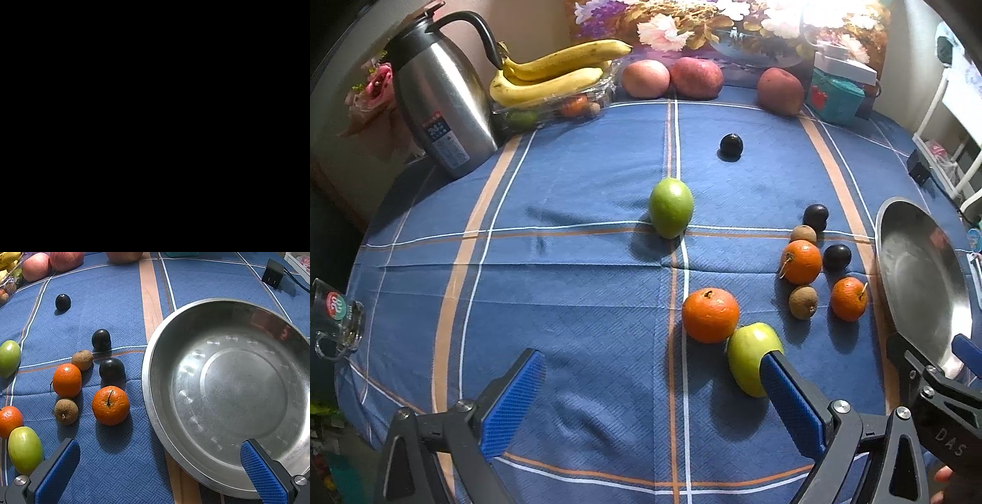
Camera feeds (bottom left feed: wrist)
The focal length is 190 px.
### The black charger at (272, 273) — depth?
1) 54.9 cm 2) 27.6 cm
2

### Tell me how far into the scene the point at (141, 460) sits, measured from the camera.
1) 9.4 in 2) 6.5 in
2

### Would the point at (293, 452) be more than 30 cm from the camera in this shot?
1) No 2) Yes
1

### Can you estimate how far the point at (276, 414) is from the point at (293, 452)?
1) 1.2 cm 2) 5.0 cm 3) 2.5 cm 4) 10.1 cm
2

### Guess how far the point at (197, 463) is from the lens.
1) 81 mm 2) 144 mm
2

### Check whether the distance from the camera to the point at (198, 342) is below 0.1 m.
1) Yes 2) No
2

